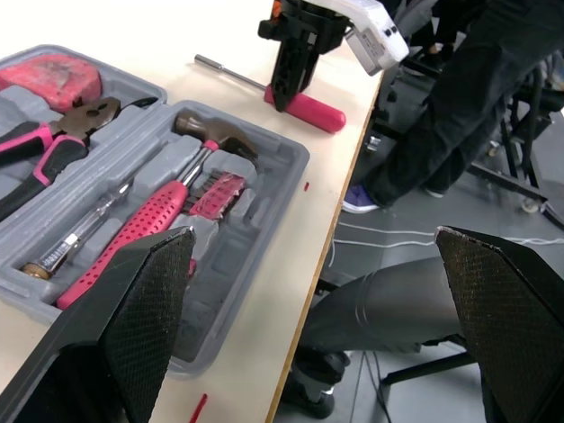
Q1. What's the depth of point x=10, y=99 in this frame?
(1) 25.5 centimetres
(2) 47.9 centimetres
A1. (1)

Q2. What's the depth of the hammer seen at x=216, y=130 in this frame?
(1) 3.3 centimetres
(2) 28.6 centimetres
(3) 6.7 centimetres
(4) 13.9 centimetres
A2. (2)

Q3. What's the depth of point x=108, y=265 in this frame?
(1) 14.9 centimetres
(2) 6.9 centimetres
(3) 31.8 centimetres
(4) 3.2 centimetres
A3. (2)

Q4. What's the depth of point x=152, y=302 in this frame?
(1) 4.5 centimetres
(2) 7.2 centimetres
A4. (2)

